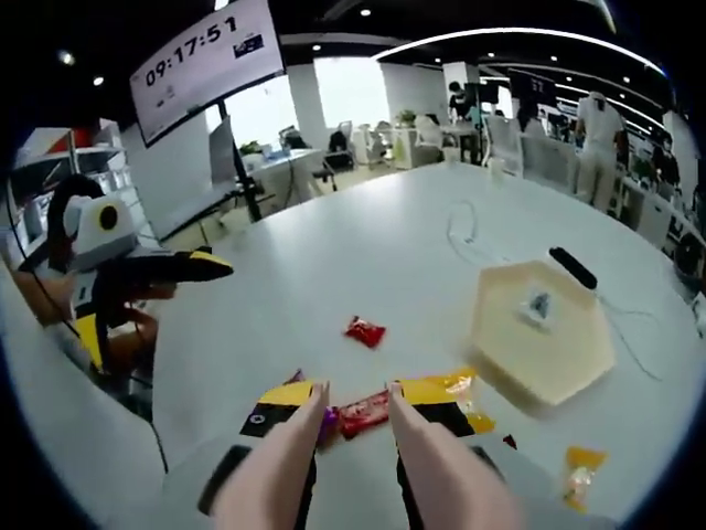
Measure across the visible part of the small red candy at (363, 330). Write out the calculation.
Actual size ≈ 4.4 cm
Edges: (348, 323), (381, 339)
Size in the image = √((381 - 348)² + (339 - 323)²) = 37 px
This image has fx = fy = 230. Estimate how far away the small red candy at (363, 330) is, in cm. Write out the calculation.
Distance = focal length × actual size / size in the image = 230 × 4.4 / 37 = 27.4 cm
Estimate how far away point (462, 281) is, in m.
0.32
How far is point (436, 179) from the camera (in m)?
0.71
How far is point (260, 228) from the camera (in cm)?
60.0
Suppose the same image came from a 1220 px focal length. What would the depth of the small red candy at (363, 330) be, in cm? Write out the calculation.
Distance = focal length × actual size / size in the image = 1220 × 4.4 / 37 = 145.1 cm
